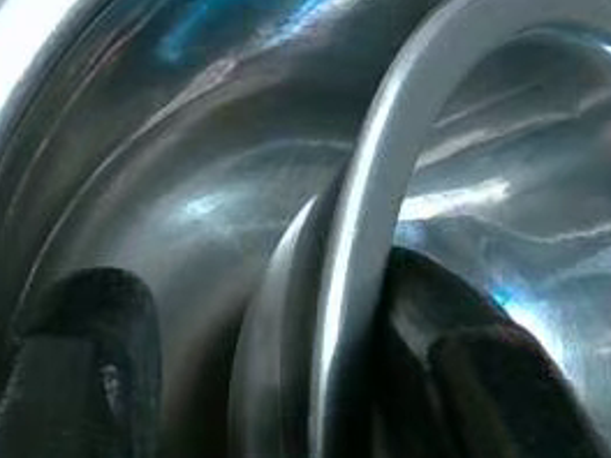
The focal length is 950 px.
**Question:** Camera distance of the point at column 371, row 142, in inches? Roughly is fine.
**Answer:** It's roughly 4 inches from the lens.

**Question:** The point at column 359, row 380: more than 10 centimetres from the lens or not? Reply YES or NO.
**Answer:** NO

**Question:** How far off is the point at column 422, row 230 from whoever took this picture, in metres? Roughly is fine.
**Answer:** Around 0.15 metres.

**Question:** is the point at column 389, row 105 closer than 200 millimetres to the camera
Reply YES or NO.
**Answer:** YES

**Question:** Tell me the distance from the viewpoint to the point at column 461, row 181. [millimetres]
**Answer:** 154 millimetres from the camera.

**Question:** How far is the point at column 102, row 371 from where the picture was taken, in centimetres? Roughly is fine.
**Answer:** About 7 centimetres.

